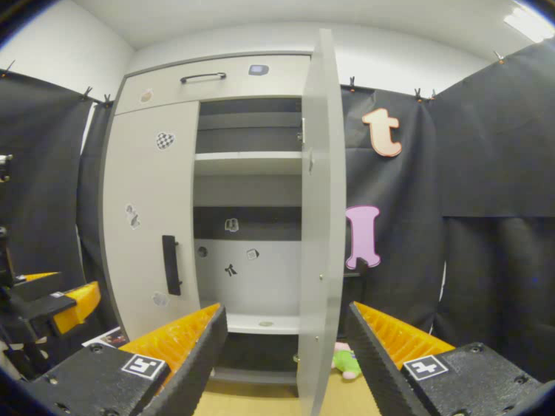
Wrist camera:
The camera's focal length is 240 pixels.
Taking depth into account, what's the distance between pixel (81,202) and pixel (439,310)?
About 2023 millimetres.
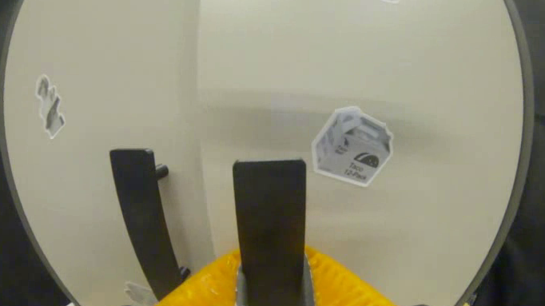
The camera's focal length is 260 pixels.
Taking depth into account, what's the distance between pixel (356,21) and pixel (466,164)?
About 126 millimetres.
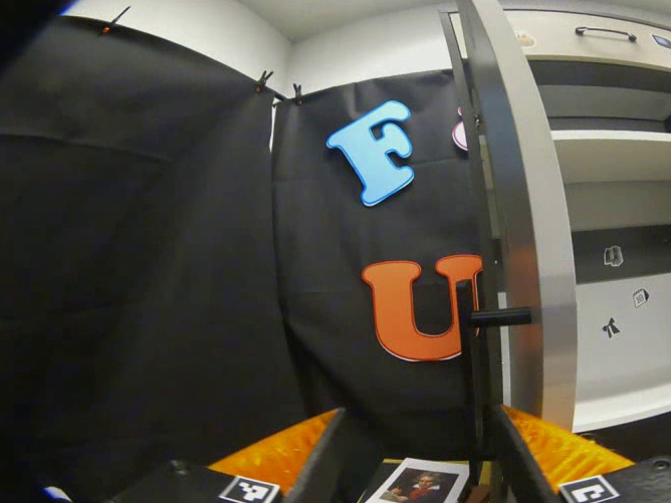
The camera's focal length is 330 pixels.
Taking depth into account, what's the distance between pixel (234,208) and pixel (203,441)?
About 609 millimetres.
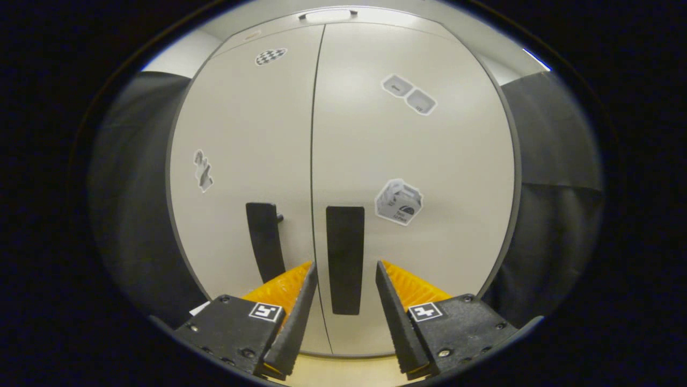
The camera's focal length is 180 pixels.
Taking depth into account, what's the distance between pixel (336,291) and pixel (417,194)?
About 137 millimetres.
